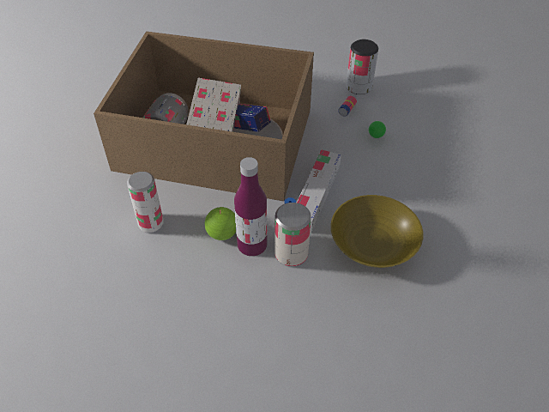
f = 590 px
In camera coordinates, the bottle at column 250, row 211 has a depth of 1.07m.
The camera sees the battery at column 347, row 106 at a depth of 1.43m.
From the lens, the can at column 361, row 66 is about 1.42m away.
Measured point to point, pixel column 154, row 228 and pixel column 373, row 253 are 0.44m apart.
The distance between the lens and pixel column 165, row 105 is 1.30m.
